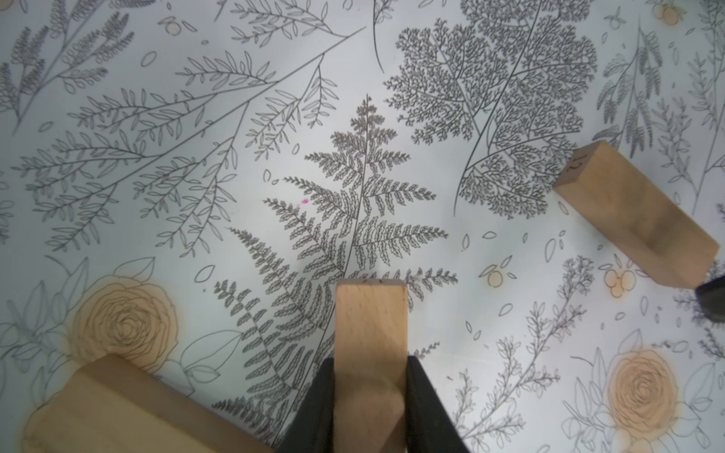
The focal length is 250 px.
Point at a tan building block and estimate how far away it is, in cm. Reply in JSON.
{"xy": [371, 333], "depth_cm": 8.9}
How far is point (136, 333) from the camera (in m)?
0.102
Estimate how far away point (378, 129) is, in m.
0.119
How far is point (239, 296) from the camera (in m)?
0.107
